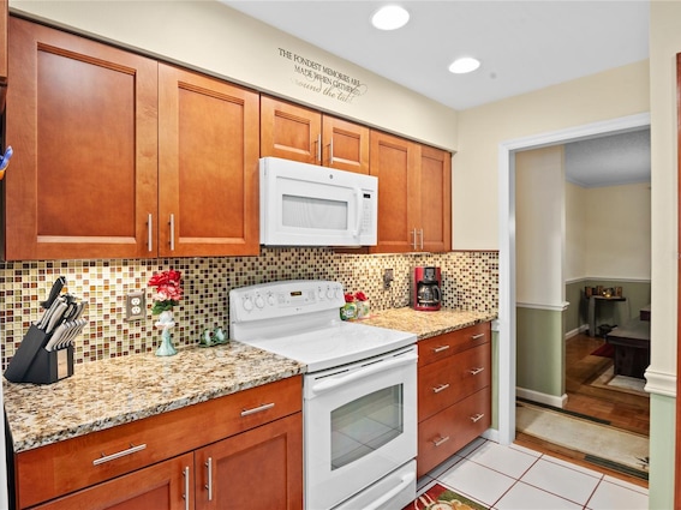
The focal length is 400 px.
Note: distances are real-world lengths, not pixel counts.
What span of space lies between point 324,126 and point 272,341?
3.82ft

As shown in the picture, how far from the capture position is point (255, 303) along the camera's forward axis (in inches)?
79.1

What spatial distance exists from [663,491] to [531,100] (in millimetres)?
2270

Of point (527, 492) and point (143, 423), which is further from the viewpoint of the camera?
point (527, 492)

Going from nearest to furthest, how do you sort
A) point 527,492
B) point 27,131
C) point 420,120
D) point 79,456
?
point 79,456 < point 27,131 < point 527,492 < point 420,120

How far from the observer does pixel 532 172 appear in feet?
12.0

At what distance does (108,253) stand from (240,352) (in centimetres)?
68

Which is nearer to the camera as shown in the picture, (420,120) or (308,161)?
(308,161)

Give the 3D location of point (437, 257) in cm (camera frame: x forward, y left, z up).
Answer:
(322, -78, -2)

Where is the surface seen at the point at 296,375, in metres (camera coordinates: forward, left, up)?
(1.56, 0.18, -0.47)

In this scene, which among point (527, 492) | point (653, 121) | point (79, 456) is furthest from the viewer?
point (527, 492)

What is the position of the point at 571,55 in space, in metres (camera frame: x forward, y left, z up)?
(2.23, -1.26, 1.10)

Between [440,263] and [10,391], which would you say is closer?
[10,391]

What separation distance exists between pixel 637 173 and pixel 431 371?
5.24 m

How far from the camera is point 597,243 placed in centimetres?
669

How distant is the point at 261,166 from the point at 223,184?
202mm

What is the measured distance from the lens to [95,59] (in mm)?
1406

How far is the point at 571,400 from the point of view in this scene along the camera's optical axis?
11.8 ft

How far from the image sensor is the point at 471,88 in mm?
2646

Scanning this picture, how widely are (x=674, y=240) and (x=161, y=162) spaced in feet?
6.74

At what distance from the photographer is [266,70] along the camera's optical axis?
6.07ft

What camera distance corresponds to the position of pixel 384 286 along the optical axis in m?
2.99

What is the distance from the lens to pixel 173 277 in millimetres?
1689
